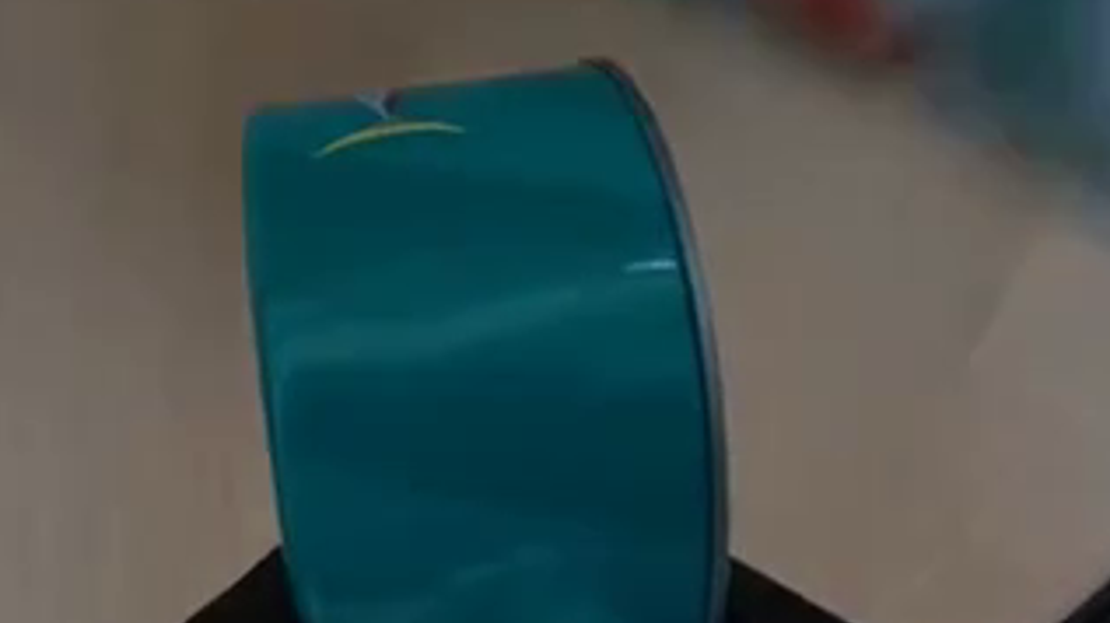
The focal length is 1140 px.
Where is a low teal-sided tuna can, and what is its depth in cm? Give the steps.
Position in the image: (491, 393)
Edge pixels: (271, 431), (712, 372)
Span in pixels = sqrt((712 - 271)^2 + (431 - 372)^2) = 445 px
Actual span ≈ 3.5 cm
Depth = focal length * actual span / span in pixels = 1140 * 3.5 / 445 = 9.0 cm
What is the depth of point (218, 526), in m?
0.192
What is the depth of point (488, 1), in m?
0.159
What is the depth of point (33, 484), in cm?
17.8
